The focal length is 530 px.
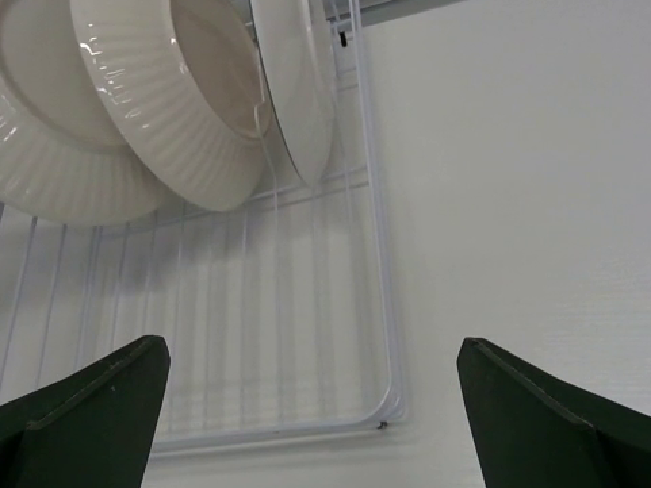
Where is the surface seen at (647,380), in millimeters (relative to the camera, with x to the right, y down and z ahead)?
(186, 79, 302)

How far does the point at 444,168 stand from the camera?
420 mm

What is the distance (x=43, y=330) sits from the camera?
493mm

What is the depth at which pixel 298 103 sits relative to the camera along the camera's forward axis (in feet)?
1.080

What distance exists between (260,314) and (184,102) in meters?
0.168

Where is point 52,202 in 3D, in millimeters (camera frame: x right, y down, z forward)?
(-179, -27, 347)

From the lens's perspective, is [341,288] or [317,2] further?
[341,288]

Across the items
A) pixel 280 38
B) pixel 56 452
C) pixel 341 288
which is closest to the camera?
pixel 56 452

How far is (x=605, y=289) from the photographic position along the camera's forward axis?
334 millimetres

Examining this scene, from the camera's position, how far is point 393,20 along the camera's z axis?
1.696 feet

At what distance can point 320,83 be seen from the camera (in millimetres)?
348

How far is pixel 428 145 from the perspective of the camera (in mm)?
435

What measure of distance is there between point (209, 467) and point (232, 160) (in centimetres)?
22.1

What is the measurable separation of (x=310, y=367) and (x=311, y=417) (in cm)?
3.6

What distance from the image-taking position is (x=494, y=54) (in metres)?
0.454

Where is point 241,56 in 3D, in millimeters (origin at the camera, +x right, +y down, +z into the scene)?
(-65, -146, 420)

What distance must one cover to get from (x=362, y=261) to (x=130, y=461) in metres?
0.300

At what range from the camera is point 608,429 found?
0.081 m

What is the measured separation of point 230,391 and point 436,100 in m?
0.289

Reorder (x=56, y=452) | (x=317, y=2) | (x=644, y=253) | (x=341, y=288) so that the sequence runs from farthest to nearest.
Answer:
1. (x=341, y=288)
2. (x=317, y=2)
3. (x=644, y=253)
4. (x=56, y=452)

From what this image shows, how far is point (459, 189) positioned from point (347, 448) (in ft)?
0.672

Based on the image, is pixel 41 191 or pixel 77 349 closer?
pixel 41 191

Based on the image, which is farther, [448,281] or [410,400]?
[448,281]
